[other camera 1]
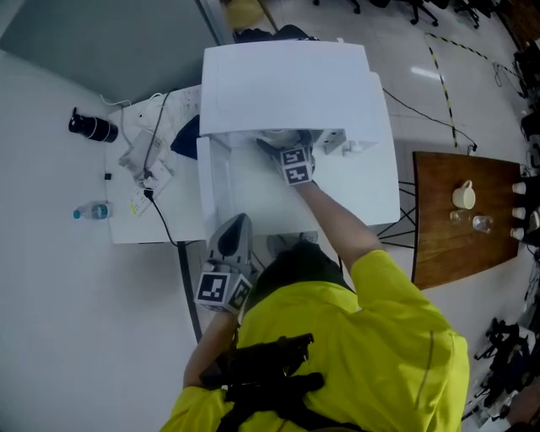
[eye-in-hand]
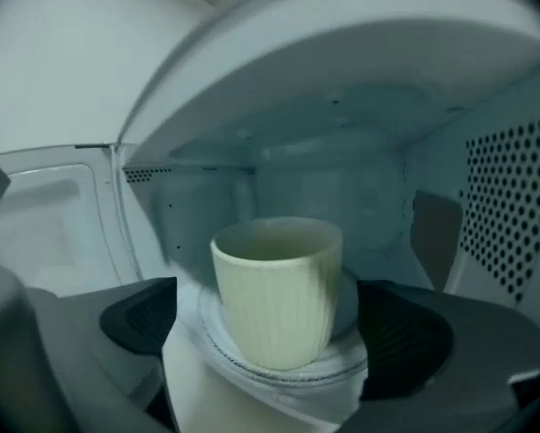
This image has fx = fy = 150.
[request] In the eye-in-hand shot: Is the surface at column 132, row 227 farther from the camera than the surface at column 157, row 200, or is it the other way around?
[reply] The surface at column 157, row 200.
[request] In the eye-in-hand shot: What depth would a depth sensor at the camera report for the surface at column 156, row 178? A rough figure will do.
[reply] 164 mm.
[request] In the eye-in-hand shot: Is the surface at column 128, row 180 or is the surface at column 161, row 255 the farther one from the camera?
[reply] The surface at column 161, row 255.
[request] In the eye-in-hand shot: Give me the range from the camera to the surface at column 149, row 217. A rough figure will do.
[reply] 162 mm.
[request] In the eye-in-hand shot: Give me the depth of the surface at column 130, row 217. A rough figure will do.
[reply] 140 mm.
